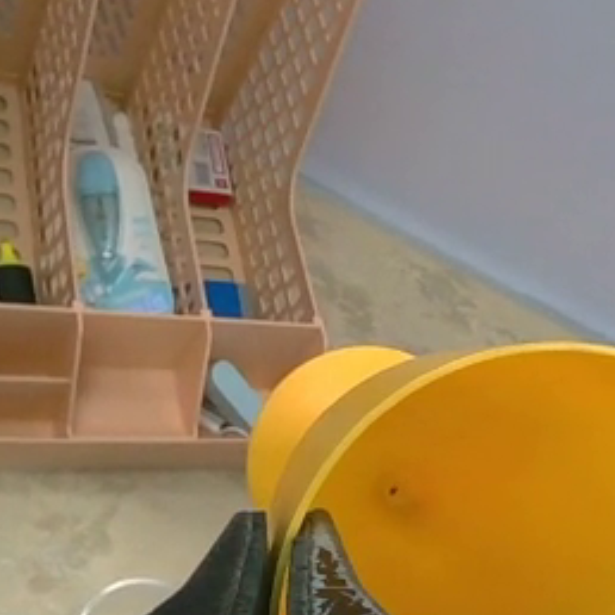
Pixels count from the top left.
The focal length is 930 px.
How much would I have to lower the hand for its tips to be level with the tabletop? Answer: 16.2 inches
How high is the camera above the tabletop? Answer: 21.2 inches
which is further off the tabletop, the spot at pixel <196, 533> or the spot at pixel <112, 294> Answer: the spot at pixel <112, 294>
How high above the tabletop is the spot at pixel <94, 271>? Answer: 1.5 inches
